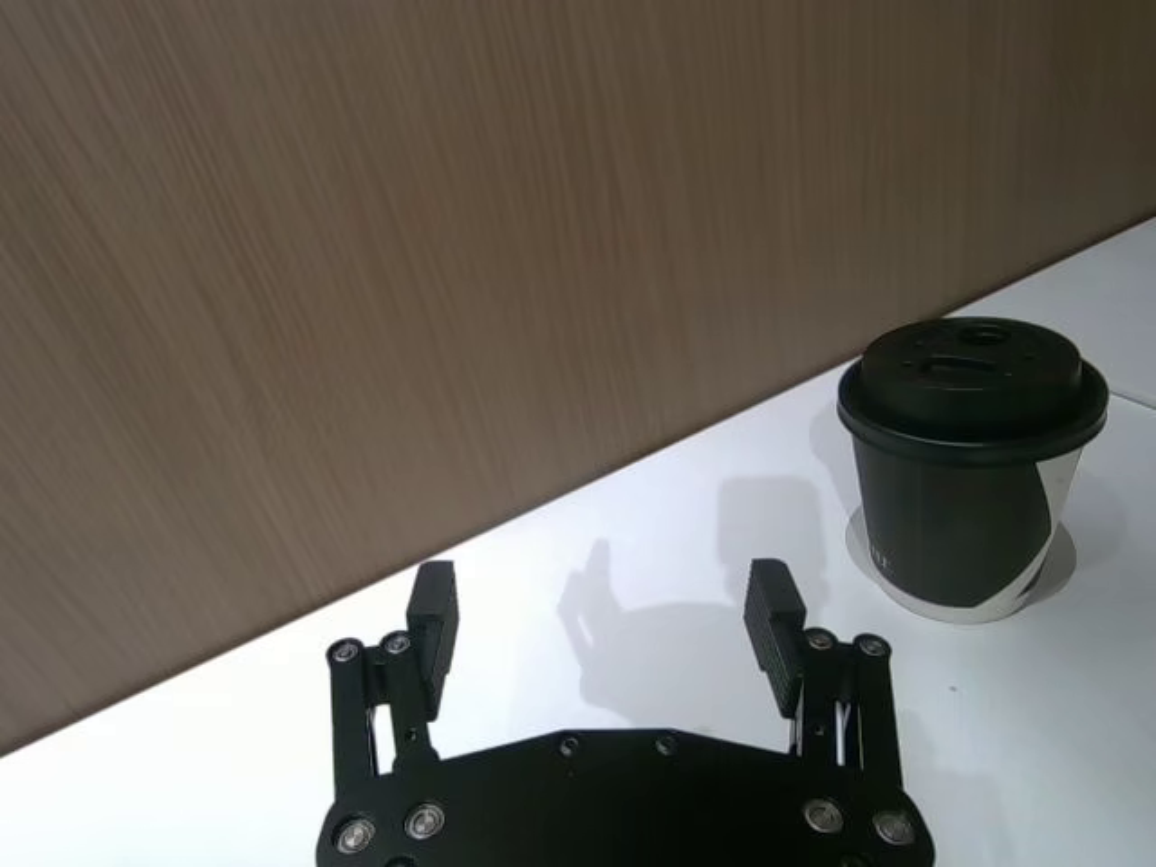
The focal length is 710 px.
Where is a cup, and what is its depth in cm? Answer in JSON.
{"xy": [974, 474], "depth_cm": 23.3}
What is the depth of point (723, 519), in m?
0.365
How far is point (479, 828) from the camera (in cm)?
10.6
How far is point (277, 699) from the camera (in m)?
0.312
